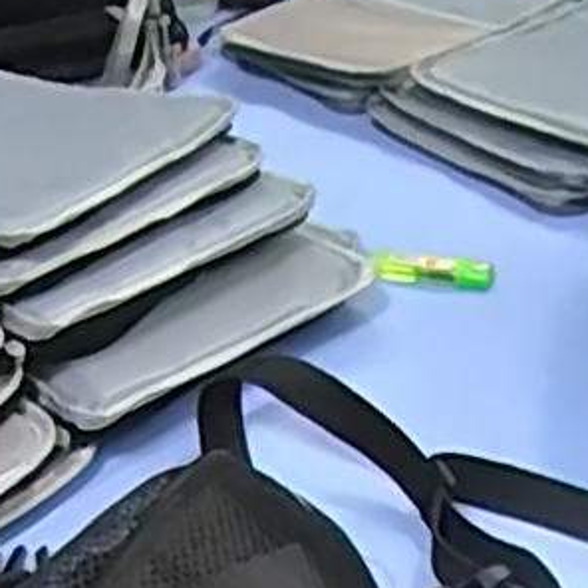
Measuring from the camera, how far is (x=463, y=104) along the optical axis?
86.4 cm

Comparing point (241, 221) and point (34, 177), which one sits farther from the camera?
point (34, 177)

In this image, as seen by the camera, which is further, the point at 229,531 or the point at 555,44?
the point at 555,44

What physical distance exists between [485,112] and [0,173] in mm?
351

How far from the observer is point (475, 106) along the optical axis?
0.860 meters

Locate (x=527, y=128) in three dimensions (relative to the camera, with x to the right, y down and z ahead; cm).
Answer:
(16.8, -11.9, 83.2)

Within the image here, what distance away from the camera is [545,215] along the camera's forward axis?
2.593 ft

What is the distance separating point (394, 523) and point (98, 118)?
375mm

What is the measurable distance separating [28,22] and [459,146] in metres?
0.358

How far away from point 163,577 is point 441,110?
53.2 centimetres

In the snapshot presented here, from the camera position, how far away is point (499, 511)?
1.754ft

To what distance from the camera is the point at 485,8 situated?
101.1 centimetres

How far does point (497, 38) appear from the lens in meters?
0.949

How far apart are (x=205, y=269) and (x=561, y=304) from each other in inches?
8.44

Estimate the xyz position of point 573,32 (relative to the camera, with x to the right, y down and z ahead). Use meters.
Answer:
(0.235, -0.219, 0.968)

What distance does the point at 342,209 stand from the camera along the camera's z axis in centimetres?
82.9

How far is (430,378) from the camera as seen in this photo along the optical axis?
644 mm

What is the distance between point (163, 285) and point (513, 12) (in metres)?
0.520

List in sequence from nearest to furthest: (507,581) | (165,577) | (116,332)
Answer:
(165,577), (507,581), (116,332)

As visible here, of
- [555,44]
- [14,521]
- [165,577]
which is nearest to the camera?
[165,577]

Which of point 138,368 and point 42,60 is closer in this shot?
point 138,368

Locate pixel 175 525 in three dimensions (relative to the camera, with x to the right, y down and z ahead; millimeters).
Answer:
(-44, 86, 441)

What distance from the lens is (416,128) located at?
904 mm
